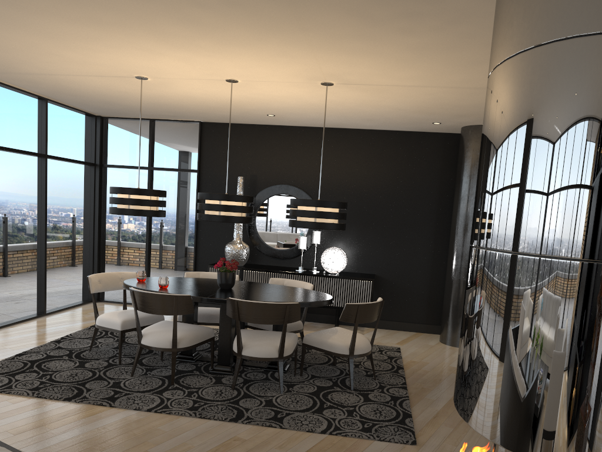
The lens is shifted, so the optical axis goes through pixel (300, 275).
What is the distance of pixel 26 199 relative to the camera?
6277 mm

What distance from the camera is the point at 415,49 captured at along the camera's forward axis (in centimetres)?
362

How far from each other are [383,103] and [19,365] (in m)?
4.34

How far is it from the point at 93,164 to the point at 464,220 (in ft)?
17.2

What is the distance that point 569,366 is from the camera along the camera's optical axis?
4.76 ft

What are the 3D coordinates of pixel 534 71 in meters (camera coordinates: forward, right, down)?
(1.49, 0.67, -0.59)

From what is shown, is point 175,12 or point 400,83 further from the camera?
point 400,83

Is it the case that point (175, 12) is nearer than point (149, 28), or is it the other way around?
point (175, 12)

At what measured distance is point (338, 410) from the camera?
4138 millimetres

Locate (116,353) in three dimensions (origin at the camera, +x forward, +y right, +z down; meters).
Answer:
(5.25, -1.87, 0.79)

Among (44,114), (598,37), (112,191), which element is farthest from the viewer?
(44,114)

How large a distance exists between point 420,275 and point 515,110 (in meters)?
5.73

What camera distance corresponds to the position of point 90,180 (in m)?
7.58

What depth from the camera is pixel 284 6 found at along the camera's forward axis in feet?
9.90

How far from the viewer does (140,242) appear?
7.72 meters

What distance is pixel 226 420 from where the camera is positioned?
3.81 metres

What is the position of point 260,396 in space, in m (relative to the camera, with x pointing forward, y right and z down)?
(4.34, -0.34, 1.01)

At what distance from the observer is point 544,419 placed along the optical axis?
1.49 metres

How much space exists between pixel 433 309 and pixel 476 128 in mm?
2451

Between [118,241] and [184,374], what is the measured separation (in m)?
3.72

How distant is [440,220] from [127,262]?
4600 mm

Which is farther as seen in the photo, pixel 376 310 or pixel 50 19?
pixel 376 310

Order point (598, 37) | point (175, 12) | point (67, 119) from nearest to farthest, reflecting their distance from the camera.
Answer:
1. point (598, 37)
2. point (175, 12)
3. point (67, 119)
